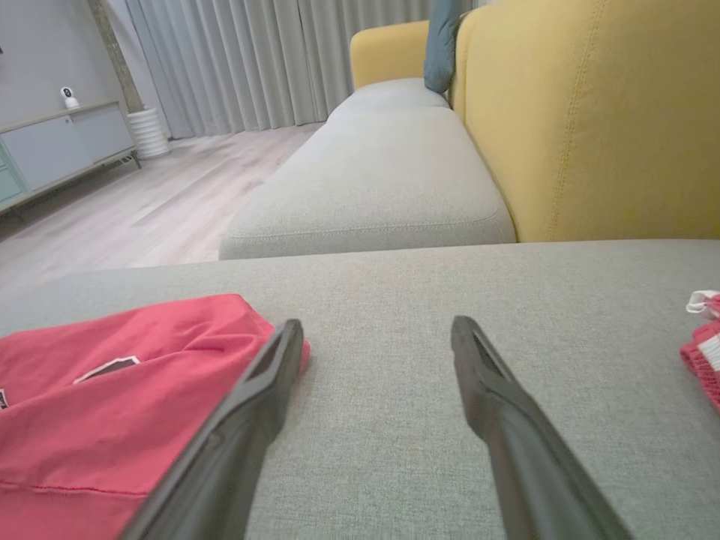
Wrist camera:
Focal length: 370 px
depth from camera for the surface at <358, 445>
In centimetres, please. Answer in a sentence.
The surface at <358, 445> is at a depth of 23.9 cm.
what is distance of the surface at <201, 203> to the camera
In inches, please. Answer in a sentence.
The estimated depth of the surface at <201, 203> from the camera is 79.6 in.
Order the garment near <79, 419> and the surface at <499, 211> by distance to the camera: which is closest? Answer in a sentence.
In this photo, of the garment near <79, 419> and the surface at <499, 211>, the one closer to the camera is the garment near <79, 419>.
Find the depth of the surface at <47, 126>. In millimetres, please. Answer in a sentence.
The distance between the lens and the surface at <47, 126> is 2265 mm.
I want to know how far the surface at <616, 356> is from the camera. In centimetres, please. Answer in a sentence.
In this image, the depth of the surface at <616, 356> is roughly 27.1 cm.
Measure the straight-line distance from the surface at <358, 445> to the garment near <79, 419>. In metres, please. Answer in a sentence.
The direct distance between the surface at <358, 445> and the garment near <79, 419> works out to 0.181 m.
